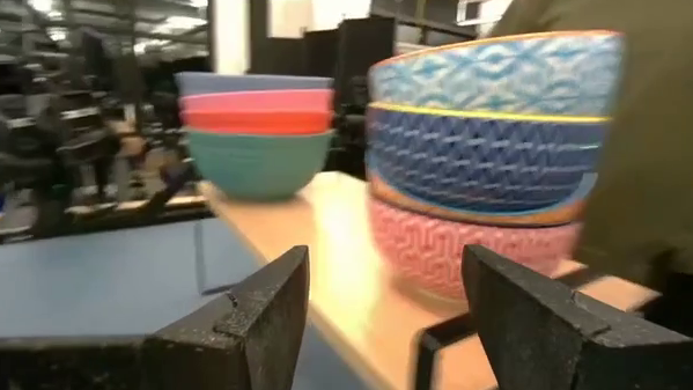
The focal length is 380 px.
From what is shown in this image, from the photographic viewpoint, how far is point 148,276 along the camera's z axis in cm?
52.7

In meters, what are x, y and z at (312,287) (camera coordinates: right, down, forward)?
(-0.019, 0.052, 0.212)

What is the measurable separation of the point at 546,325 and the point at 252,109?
30.1 centimetres

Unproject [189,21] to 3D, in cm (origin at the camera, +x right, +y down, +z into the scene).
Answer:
(-118.6, -130.8, 282.4)

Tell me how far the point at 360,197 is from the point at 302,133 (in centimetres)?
11.1

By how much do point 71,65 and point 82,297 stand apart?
37.0 cm

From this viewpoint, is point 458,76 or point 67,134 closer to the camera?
point 458,76

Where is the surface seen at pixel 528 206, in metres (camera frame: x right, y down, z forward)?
(0.074, 0.005, 0.150)

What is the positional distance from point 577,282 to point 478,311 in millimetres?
151

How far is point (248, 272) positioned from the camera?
555 millimetres

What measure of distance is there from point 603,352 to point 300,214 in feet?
1.00

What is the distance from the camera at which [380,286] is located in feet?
0.71

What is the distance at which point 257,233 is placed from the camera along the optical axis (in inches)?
11.55

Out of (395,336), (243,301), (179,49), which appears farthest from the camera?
(179,49)

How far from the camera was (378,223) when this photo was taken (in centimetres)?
19.7

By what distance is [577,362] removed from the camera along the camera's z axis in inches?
2.34

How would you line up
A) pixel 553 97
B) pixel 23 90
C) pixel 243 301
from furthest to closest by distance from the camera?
pixel 23 90 > pixel 553 97 > pixel 243 301

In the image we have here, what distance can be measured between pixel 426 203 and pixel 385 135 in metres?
0.04

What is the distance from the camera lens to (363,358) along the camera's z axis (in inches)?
6.07

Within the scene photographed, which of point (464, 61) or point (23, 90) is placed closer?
point (464, 61)

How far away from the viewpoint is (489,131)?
0.461 feet

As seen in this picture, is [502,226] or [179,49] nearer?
[502,226]

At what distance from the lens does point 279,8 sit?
8.994 ft
